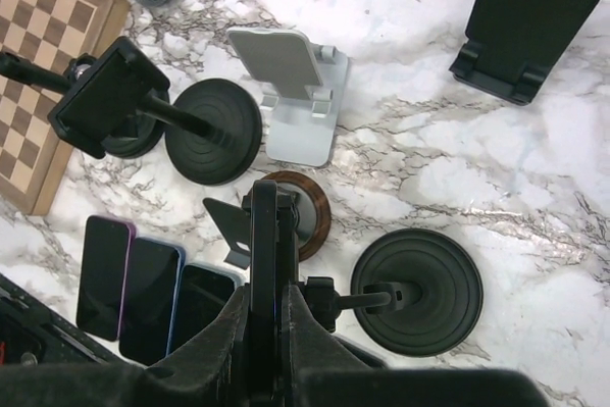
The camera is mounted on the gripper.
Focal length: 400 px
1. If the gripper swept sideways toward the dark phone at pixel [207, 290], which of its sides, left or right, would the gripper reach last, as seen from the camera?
left
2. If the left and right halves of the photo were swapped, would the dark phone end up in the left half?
no
